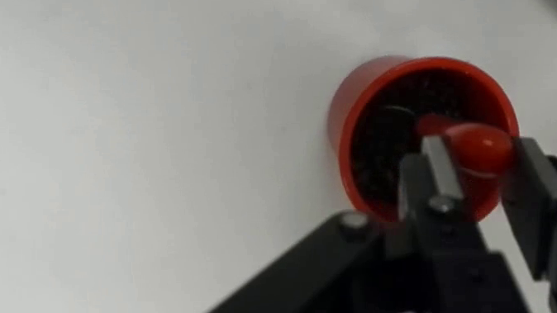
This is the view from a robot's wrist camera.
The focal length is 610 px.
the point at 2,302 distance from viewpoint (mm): 388
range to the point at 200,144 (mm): 369
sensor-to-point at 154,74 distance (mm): 357
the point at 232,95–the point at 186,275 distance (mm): 116
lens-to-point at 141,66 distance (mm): 355
